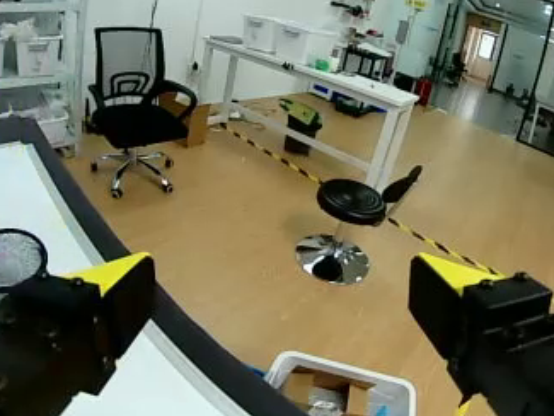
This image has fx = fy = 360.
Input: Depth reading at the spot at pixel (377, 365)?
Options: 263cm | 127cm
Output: 127cm
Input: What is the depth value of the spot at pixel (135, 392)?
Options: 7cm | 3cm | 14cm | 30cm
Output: 30cm
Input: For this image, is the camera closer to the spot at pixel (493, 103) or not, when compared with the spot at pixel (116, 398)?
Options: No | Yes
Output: No
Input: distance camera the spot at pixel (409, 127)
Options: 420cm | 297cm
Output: 420cm
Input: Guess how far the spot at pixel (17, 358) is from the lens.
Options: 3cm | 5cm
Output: 5cm
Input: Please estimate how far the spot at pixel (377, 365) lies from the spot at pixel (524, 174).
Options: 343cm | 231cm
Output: 343cm
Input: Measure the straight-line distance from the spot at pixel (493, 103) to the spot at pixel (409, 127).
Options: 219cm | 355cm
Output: 219cm
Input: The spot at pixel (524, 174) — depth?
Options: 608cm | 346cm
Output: 346cm
